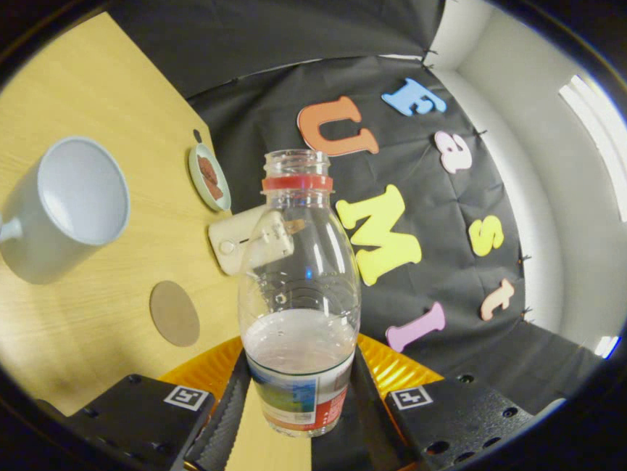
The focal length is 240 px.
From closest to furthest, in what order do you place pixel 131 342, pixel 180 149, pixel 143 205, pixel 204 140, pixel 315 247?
pixel 315 247 → pixel 131 342 → pixel 143 205 → pixel 180 149 → pixel 204 140

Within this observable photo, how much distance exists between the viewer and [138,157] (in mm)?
310

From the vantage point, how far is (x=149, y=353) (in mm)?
191

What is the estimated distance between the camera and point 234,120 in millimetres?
835

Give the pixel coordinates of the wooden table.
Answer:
(46, 318)

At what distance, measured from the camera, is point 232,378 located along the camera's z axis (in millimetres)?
85

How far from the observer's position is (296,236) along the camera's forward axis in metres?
0.096

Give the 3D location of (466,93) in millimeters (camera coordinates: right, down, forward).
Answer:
(1218, -1274, 1216)

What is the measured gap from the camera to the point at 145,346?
0.629 ft

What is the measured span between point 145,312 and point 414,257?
2.967ft

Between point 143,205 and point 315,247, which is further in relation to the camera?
point 143,205

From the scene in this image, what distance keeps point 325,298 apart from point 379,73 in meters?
1.444

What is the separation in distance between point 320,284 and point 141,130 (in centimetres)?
48.7

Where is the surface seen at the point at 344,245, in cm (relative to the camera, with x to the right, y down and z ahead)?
(1.4, 0.5, 10.5)

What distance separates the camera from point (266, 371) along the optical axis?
0.306 feet

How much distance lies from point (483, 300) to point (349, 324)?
1.220m

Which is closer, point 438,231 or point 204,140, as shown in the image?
point 204,140

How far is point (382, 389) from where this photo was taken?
7.7 centimetres
